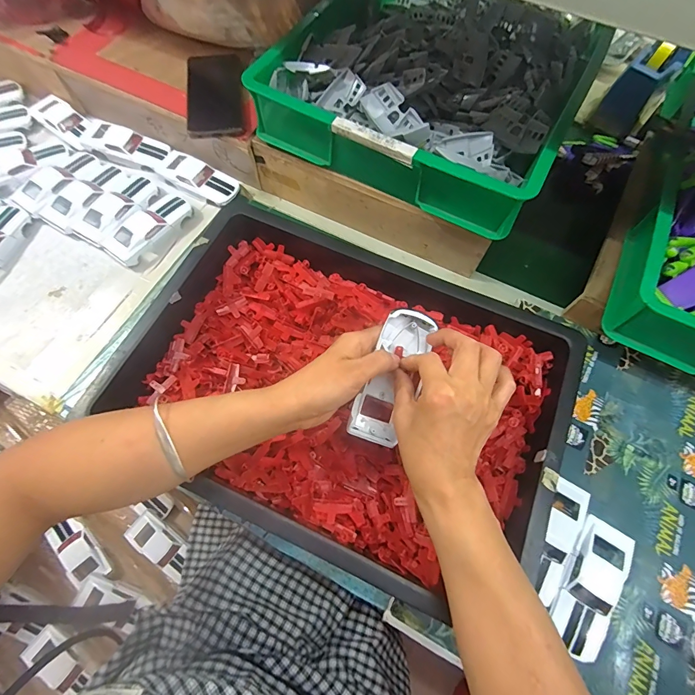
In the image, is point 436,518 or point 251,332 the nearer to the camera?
point 436,518

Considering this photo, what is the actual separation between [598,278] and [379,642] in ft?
1.782

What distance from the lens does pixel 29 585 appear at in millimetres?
602

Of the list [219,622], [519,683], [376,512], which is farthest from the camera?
[219,622]

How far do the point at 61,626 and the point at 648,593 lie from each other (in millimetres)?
771

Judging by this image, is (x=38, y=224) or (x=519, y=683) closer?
(x=519, y=683)

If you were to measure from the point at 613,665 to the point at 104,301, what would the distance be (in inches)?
28.11

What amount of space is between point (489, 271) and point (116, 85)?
62.8 cm

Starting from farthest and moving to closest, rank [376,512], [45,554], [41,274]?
[45,554], [41,274], [376,512]

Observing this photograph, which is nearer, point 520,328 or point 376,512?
point 376,512

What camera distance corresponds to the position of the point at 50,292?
0.525 metres

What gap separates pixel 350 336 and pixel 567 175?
0.546 metres

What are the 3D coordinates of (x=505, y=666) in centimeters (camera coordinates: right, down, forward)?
(10.8, 21.7, 26.1)

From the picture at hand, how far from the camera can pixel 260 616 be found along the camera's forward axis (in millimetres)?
429

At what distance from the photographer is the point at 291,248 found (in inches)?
19.88

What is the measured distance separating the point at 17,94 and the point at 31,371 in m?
0.523

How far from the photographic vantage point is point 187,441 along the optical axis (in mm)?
314

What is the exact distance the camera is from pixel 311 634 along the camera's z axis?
450 millimetres

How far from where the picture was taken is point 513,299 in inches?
21.19

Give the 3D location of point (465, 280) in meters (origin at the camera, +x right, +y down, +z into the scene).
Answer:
(0.171, -0.097, 0.555)

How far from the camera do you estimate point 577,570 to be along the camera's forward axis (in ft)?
1.273

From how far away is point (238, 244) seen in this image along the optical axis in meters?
0.502

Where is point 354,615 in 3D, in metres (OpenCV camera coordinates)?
(0.009, 0.355, 0.510)
